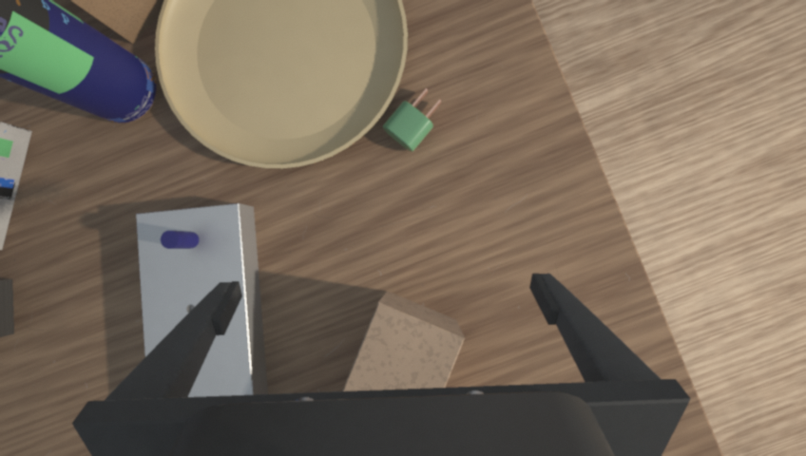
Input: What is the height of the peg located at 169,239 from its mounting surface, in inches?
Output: 1.0in
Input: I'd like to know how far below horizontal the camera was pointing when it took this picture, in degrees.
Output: 86°
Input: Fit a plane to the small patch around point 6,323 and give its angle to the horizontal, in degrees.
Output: 81°
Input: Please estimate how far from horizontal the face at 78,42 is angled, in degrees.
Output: 90°
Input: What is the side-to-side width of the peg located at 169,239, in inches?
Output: 0.5in
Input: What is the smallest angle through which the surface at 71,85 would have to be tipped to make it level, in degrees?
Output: 90°
